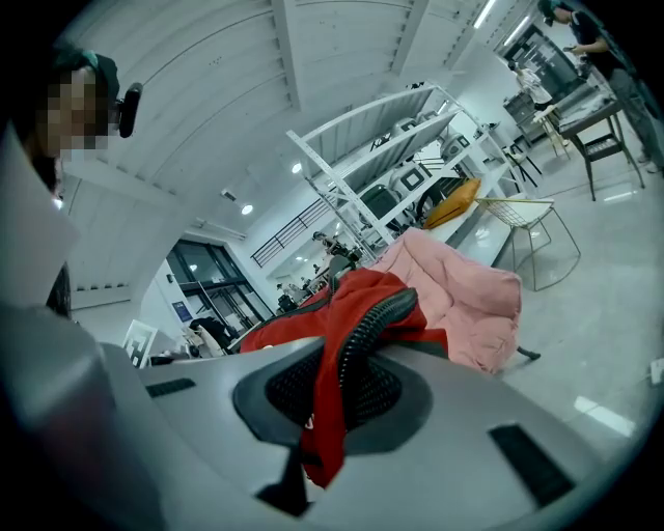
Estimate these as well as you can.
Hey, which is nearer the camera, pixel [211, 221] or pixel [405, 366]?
Pixel [405, 366].
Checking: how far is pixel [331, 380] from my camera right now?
0.08 metres.
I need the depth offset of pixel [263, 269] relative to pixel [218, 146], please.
5.15 metres.
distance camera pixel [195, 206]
1.58 metres.
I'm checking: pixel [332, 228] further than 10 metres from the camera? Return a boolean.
False
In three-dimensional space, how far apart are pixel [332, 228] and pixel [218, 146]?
5.48 metres.
